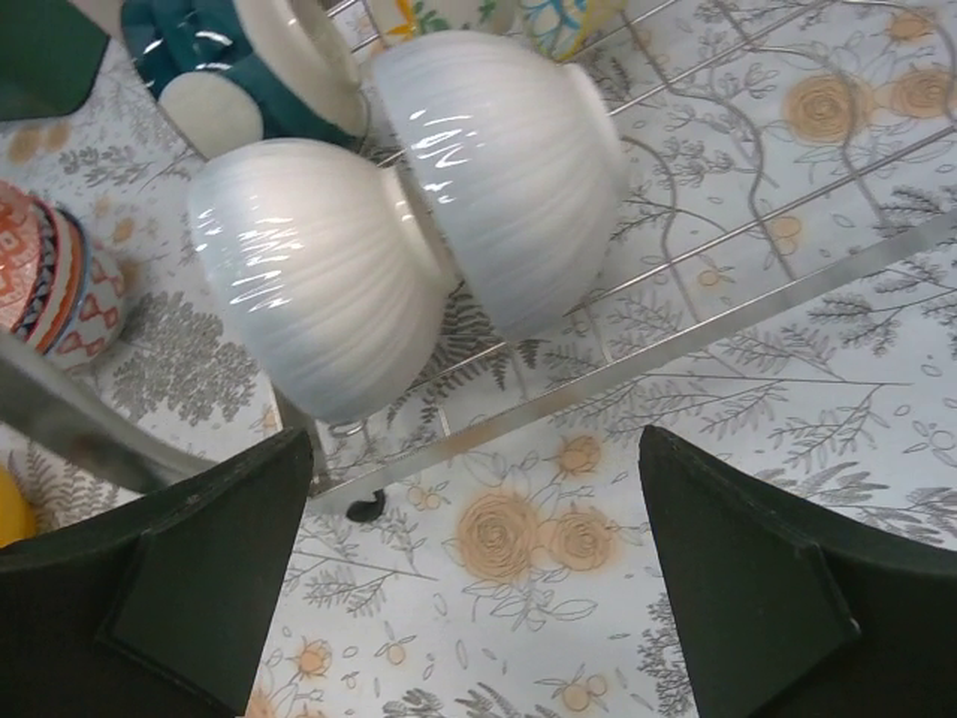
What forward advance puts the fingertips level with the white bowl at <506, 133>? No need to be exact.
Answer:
0.08 meters or so.
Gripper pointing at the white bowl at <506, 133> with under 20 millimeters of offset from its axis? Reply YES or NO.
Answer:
NO.
